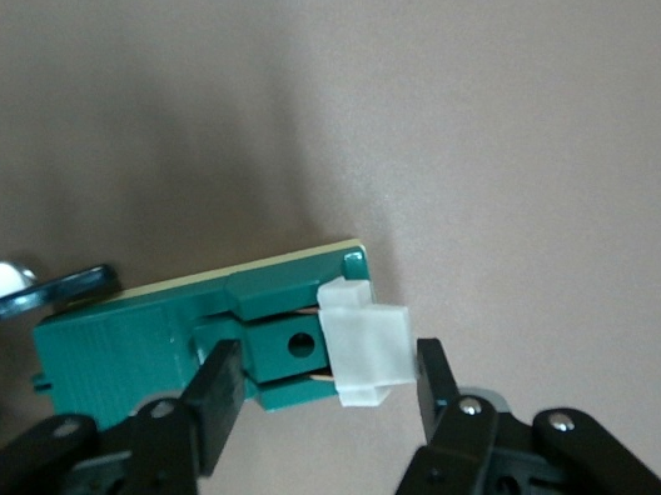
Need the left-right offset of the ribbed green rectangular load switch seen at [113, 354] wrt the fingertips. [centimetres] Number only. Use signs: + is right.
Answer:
-7.6
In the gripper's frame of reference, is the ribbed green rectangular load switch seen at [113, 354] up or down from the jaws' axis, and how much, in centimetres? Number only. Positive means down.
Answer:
-0.3
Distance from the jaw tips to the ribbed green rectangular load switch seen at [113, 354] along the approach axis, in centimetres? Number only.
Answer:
0.8
